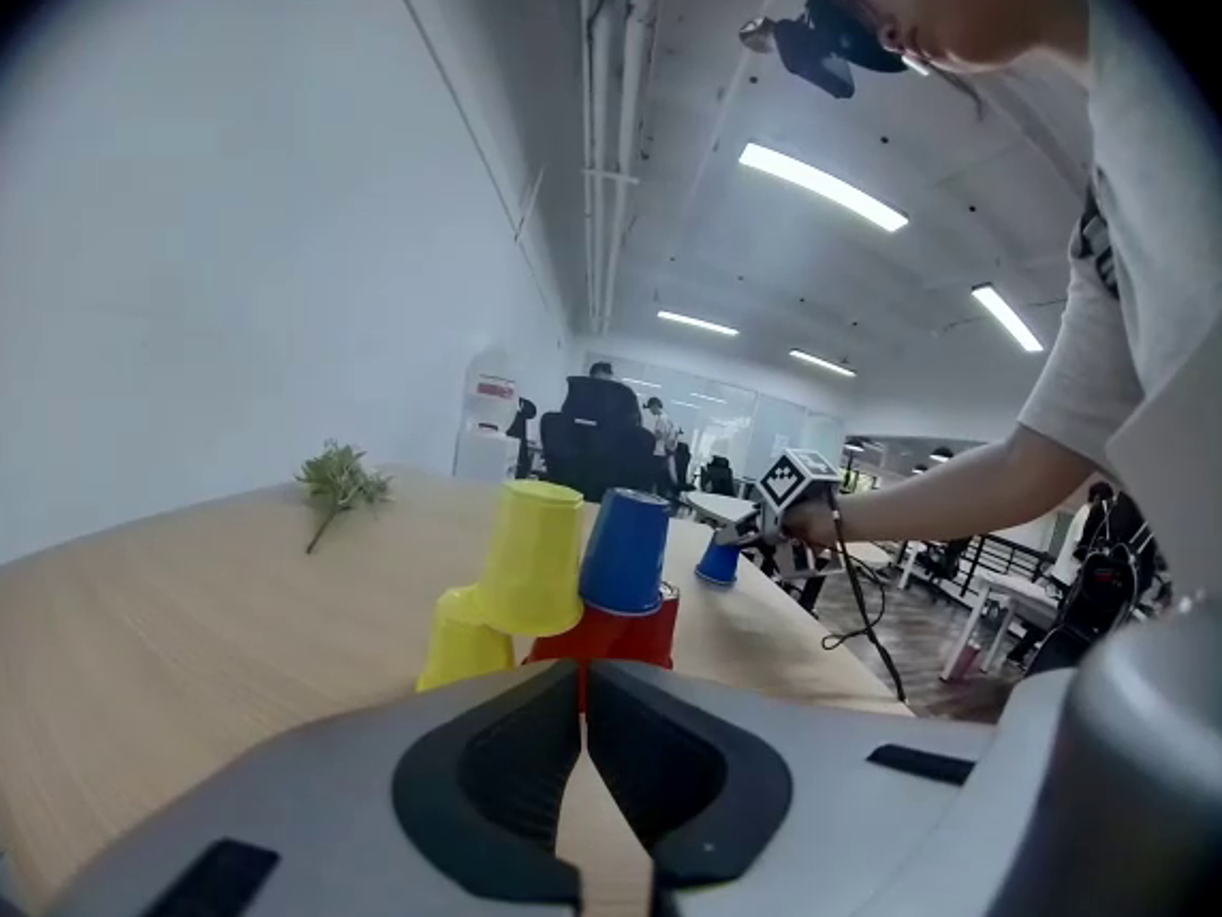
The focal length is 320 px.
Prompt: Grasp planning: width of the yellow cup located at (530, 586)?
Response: Approximately 4.9 centimetres

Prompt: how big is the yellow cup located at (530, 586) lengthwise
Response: Approximately 8.2 centimetres

